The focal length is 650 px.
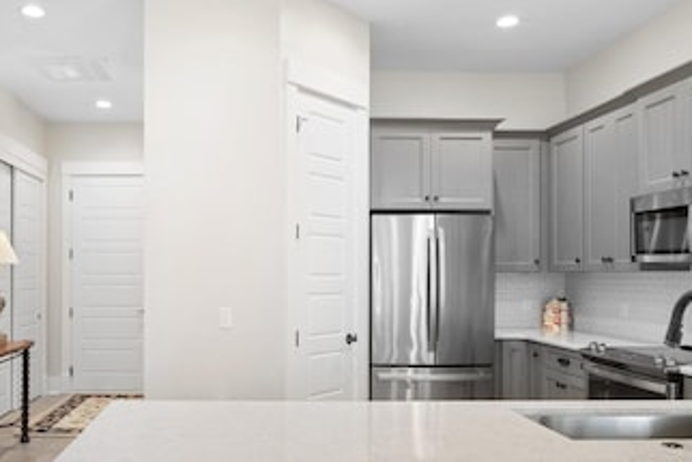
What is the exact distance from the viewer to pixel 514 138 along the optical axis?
521cm

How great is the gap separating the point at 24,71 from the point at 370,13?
9.11 ft

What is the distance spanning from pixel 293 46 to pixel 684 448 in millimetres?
2685

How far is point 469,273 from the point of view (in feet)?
14.8

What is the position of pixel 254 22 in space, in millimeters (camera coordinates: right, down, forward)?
(-504, -1107, 3475)

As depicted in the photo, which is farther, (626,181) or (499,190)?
(499,190)

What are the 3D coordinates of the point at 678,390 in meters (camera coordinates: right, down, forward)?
(1.54, 0.76, 3.34)

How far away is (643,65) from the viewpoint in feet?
15.3

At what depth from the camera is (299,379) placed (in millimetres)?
3494

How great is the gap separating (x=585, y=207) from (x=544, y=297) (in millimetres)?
991

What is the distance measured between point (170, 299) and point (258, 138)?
976mm

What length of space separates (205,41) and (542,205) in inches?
116

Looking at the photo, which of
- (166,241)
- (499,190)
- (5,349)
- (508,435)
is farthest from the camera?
(499,190)

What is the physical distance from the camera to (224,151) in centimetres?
340

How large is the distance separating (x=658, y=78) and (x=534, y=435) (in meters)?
3.02

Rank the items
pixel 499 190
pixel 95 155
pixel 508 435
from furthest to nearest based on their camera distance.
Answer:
1. pixel 95 155
2. pixel 499 190
3. pixel 508 435

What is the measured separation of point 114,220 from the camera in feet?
21.6

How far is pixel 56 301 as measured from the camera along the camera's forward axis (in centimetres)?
639

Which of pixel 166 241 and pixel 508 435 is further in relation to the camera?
pixel 166 241

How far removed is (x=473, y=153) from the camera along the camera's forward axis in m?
4.83

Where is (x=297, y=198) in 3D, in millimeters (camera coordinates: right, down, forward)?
(-281, -173, 3552)

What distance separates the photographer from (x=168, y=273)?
3322 mm

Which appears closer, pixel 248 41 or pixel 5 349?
pixel 248 41
